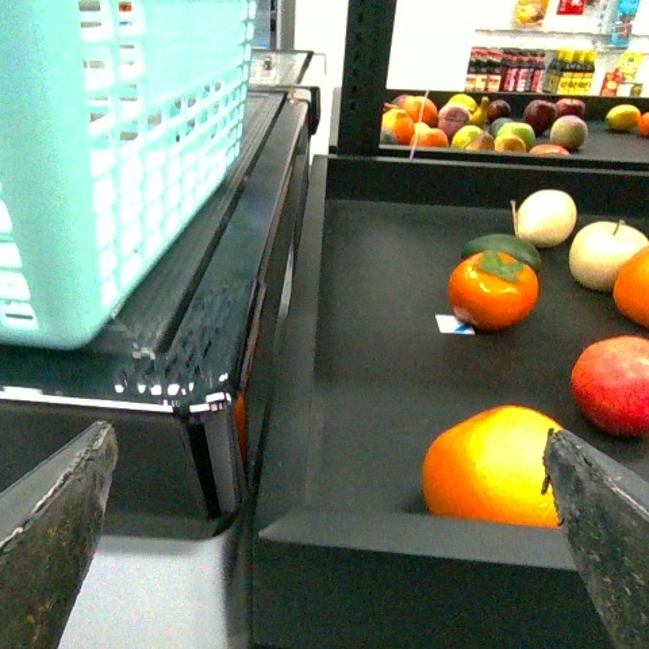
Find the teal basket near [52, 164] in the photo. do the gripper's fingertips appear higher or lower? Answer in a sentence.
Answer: The gripper's fingertips are lower in the photo.
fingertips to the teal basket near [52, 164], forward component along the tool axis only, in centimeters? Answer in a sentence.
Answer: For the fingertips to be even with the teal basket near [52, 164], the arm must advance 8.0 cm.
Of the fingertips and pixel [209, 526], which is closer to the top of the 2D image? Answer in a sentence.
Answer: The fingertips are closer to the top edge than pixel [209, 526].
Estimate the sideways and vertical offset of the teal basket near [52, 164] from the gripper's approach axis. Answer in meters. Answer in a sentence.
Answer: The sideways and vertical offset from the gripper's axis to the teal basket near [52, 164] is 0.074 m to the left and 0.033 m up.
